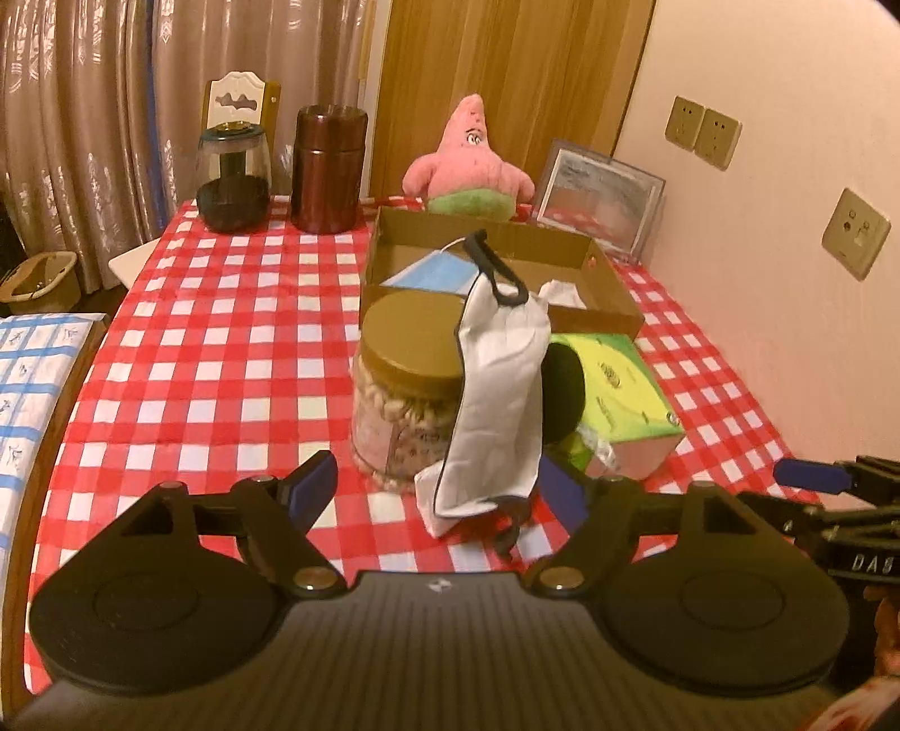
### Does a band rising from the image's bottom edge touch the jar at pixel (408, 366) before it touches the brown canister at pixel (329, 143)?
yes

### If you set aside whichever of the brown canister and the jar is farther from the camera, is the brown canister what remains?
no

